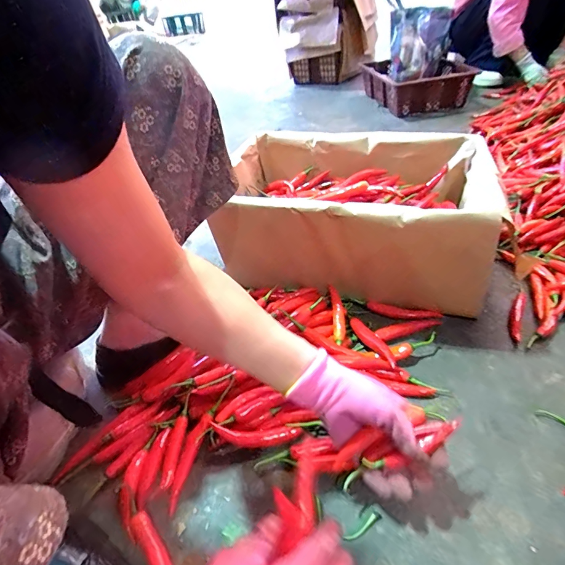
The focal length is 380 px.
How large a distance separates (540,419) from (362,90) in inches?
72.73

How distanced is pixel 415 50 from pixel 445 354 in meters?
1.505

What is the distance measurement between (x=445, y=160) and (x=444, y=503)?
58.6 cm

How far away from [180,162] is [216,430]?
335mm

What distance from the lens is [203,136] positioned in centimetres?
43.9

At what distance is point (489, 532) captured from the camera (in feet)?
1.349

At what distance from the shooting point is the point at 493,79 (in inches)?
68.84

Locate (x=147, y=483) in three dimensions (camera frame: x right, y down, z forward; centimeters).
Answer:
(-17.0, 25.3, 48.1)

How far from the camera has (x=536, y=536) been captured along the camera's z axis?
0.404 meters

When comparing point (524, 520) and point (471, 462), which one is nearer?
point (524, 520)

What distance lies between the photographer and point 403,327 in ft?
2.099

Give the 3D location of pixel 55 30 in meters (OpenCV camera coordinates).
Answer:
(-0.118, -0.131, 0.198)

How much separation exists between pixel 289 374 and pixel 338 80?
2.124 metres

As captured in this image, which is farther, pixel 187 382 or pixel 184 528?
pixel 187 382

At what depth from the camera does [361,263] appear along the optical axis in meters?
0.643

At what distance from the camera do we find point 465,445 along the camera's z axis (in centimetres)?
48.8

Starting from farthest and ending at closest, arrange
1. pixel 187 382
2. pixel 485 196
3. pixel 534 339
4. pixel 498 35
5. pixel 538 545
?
1. pixel 498 35
2. pixel 485 196
3. pixel 534 339
4. pixel 187 382
5. pixel 538 545

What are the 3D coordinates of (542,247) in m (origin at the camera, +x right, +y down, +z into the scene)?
(0.532, -0.071, 0.781)

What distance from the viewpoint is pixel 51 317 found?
392 mm

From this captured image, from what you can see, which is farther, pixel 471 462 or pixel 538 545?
pixel 471 462

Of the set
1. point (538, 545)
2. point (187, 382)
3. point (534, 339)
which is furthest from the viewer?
point (534, 339)

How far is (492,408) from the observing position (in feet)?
1.721

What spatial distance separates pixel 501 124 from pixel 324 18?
1.161 meters
